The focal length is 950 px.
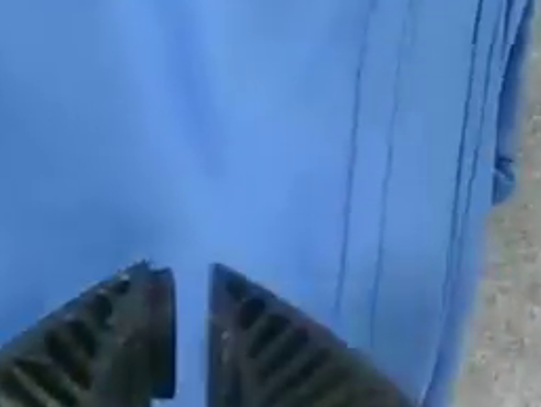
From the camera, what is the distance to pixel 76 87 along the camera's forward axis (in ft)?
0.61

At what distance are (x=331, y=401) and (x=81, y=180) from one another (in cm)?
9.5

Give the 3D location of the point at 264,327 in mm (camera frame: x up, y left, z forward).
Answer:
(-16, 1, 123)

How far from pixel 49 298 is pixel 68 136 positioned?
0.03 m

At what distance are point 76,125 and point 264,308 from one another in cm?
7.4

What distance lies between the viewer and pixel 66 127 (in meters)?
0.18

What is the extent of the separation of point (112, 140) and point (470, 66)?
7.4 centimetres

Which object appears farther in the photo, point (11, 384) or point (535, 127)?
point (535, 127)

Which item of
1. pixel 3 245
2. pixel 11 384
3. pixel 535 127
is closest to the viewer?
pixel 11 384

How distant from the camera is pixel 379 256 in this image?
0.20 m

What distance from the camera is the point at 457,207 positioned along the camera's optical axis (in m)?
0.20

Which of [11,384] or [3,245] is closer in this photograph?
[11,384]

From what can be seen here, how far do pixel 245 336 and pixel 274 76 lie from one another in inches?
3.11

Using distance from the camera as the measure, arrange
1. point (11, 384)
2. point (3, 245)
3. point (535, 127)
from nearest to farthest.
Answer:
point (11, 384) < point (3, 245) < point (535, 127)

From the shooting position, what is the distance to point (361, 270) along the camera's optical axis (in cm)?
19.8

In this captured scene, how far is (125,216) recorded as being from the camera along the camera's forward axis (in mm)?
190

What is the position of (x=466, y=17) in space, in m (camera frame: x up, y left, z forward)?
(0.037, -0.039, 0.193)

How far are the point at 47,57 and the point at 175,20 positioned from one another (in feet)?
0.09

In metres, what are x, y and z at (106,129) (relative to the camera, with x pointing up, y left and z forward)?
(0.015, 0.032, 0.187)

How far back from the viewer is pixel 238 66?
187 millimetres

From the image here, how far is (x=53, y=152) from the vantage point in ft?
0.61

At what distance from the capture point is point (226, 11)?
0.18 metres

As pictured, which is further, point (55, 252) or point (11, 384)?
point (55, 252)
